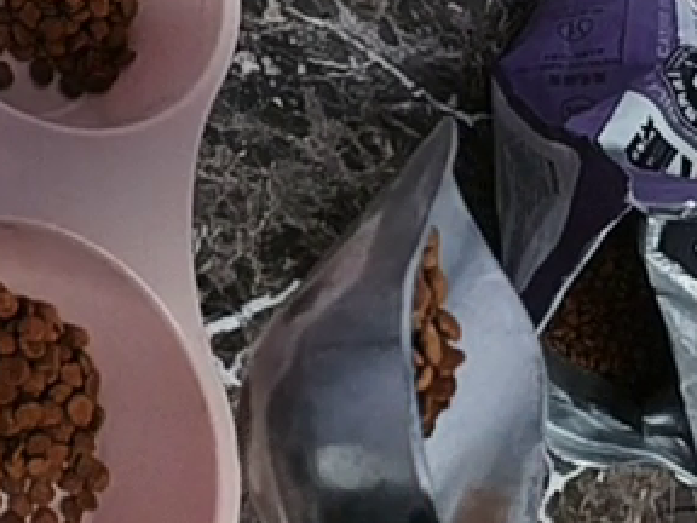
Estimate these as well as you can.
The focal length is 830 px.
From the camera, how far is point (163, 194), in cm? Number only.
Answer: 23.8
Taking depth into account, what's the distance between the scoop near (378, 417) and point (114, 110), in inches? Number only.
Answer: 7.6
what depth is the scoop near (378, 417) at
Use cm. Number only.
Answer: 10.3
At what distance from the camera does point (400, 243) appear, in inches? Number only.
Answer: 4.7
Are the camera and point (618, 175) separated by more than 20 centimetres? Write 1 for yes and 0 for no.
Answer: 1
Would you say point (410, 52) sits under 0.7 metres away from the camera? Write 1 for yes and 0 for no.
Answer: 1
